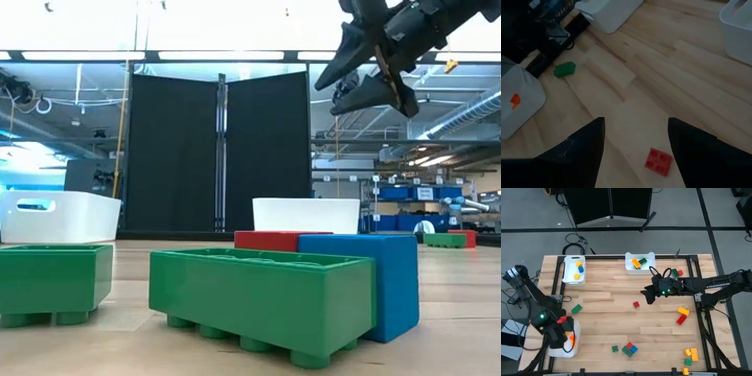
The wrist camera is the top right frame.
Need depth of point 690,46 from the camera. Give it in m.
About 0.35 m
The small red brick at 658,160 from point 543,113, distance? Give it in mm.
About 346 mm
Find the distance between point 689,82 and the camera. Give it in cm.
About 31 cm
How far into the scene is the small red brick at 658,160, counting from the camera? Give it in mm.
About 255 mm
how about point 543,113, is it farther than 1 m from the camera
No
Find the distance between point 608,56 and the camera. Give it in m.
About 0.45 m
